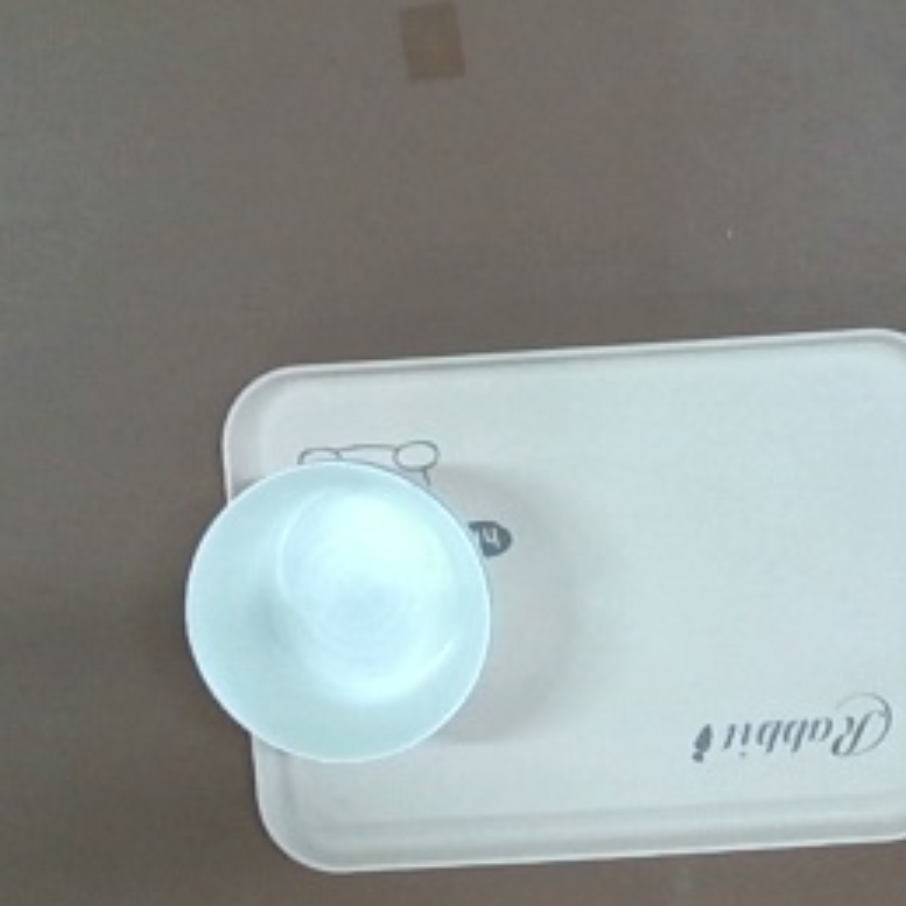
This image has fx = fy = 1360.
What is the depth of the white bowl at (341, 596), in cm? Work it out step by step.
Physical size ≈ 11.8 cm
Edges: (187, 612), (487, 612)
Apparent size = 487 - 187 = 300 px
Distance from the camera = focal length * physical size / apparent size = 1360 * 11.8 / 300 = 53.5 cm
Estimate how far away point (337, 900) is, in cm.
60.5
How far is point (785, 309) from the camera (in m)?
0.567
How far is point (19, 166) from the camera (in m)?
0.564
